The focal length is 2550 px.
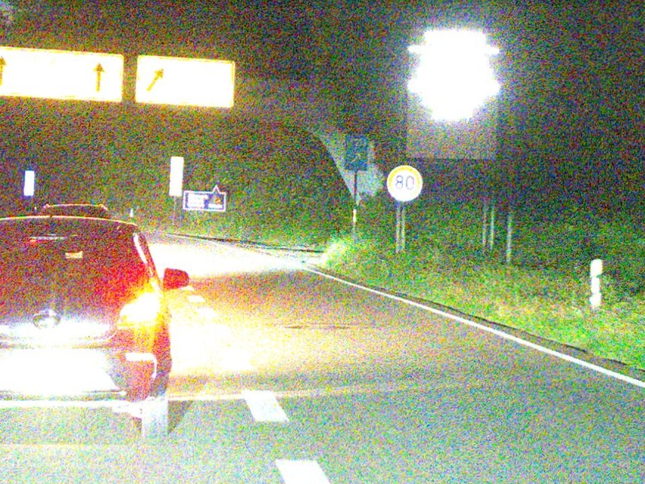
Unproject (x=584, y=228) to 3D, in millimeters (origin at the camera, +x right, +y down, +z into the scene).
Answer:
(5189, -270, 50889)

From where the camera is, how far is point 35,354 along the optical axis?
608 inches

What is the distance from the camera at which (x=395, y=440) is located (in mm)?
17617

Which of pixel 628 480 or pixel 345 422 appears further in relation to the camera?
pixel 345 422

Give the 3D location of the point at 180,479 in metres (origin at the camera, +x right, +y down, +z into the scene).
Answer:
(-0.84, 1.38, 14.95)

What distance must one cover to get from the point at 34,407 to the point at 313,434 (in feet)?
10.2

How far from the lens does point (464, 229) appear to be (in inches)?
2424

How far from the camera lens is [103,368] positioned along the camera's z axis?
15516mm

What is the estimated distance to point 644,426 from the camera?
62.0 feet

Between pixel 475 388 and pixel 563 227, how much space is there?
30.3 m

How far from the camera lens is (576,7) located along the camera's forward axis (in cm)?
3834

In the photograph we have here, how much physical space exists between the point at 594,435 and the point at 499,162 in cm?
3700

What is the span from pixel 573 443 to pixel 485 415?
2478mm

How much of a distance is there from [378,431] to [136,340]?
3.19m

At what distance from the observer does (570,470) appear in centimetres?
1566

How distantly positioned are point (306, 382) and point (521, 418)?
4.17m

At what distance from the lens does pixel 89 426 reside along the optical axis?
15.7 metres

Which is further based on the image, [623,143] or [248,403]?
[623,143]

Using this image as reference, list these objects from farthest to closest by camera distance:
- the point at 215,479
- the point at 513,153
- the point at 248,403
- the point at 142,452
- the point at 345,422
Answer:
the point at 513,153
the point at 248,403
the point at 345,422
the point at 142,452
the point at 215,479

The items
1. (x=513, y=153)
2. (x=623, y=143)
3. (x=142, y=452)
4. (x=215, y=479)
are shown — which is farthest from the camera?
(x=513, y=153)

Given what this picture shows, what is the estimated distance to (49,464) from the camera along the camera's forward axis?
51.4 feet

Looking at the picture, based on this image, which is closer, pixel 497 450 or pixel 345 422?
pixel 497 450

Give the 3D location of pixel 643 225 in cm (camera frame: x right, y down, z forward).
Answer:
(509, -26, 4076)
